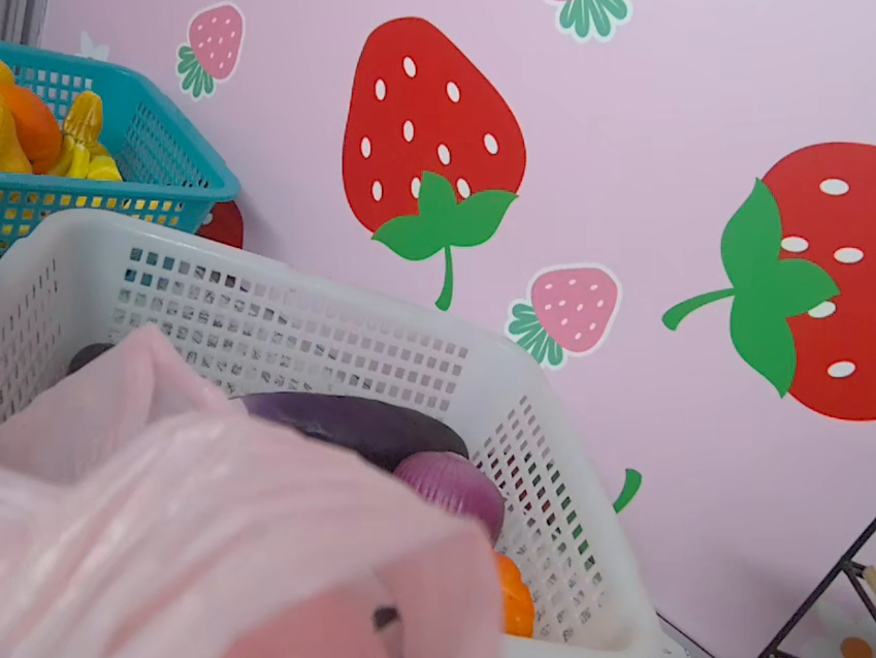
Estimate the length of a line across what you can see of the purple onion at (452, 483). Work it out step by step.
Physical span ≈ 6.6 cm
Edge pixels: (410, 456), (503, 516)
Span in the image = √((503 − 410)² + (516 − 456)²) = 111 px
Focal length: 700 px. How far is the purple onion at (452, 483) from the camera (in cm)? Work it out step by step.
Distance = focal length × physical span / span in the image = 700 × 6.6 / 111 = 41.6 cm
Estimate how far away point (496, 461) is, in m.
0.492
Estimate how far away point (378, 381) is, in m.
0.516
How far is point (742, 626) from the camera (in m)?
0.504
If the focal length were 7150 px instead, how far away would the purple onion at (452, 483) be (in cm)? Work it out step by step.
Distance = focal length × physical span / span in the image = 7150 × 6.6 / 111 = 425.1 cm
